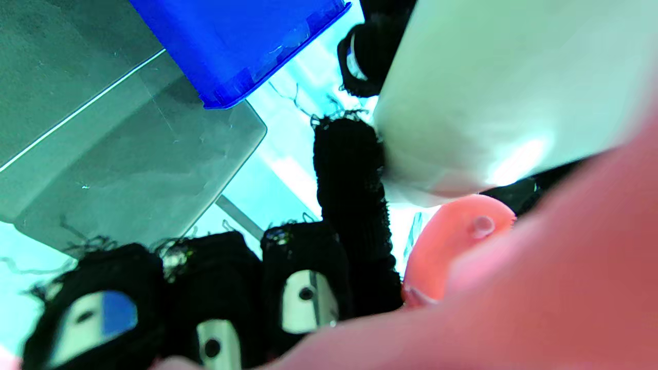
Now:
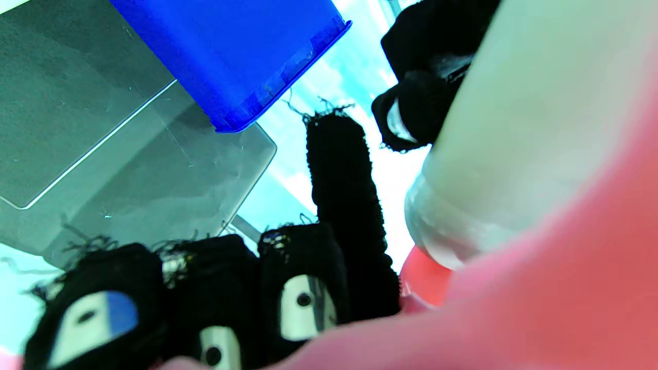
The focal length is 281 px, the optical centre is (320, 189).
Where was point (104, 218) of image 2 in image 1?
[81, 188]
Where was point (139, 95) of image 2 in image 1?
[124, 62]
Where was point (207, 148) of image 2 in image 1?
[195, 124]
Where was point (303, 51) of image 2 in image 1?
[298, 30]
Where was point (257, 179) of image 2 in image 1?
[244, 159]
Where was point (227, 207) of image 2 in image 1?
[213, 186]
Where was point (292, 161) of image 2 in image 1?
[281, 143]
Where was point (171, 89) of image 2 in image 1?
[159, 59]
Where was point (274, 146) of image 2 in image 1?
[264, 127]
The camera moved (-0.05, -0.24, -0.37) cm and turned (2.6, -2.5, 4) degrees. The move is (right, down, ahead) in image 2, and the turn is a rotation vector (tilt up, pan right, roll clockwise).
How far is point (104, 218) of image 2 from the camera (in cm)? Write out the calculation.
Same point in image 1: (81, 188)
Lens distortion: small
With the camera's turn undone = (81, 188) rotated by (-2.6, 2.5, -4) degrees = (102, 216)
Shift in x = 102 - 104 = -2 px, too small to triangulate
Estimated depth: about 38.3 cm
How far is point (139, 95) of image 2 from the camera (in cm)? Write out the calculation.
Same point in image 1: (124, 62)
Lens distortion: small
With the camera's turn undone = (124, 62) rotated by (-2.6, 2.5, -4) degrees = (137, 93)
Shift in x = 137 - 139 = -2 px, too small to triangulate
Estimated depth: about 43.0 cm
